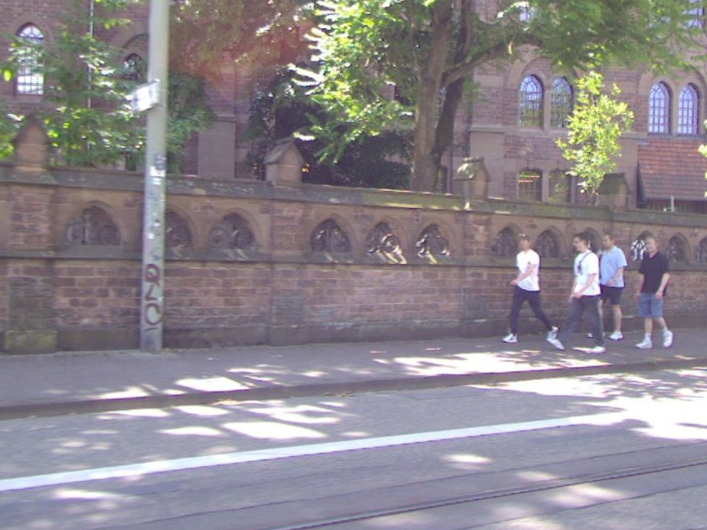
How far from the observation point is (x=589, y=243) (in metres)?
12.5

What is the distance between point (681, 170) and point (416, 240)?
22.0 m

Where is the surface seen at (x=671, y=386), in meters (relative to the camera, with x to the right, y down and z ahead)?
(3.74, 1.38, 9.61)

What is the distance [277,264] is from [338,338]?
1405 mm

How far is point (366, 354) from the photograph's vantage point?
10.7 metres

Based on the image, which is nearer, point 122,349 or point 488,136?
point 122,349

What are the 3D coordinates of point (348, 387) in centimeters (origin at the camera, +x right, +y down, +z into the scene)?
(-6, 131, 895)

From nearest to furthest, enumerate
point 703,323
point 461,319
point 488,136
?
1. point 461,319
2. point 703,323
3. point 488,136

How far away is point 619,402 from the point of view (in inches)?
329

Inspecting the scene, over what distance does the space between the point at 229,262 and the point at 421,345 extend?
301 cm

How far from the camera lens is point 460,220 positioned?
13251 mm

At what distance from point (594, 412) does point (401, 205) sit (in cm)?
553

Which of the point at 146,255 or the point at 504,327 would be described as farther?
the point at 504,327

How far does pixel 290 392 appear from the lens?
8.61 metres

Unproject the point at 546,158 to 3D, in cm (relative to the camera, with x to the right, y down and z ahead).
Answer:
(744, -397, 3123)

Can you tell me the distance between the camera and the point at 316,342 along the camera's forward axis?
11.4 m

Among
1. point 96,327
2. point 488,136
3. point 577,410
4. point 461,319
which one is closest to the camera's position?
point 577,410

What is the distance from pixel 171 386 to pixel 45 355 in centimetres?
203

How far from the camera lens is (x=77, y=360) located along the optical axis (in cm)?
909

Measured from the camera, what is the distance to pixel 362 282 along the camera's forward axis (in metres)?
12.3

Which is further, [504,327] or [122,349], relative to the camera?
[504,327]

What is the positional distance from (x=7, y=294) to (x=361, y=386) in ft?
14.3

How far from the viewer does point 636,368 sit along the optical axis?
11301 mm
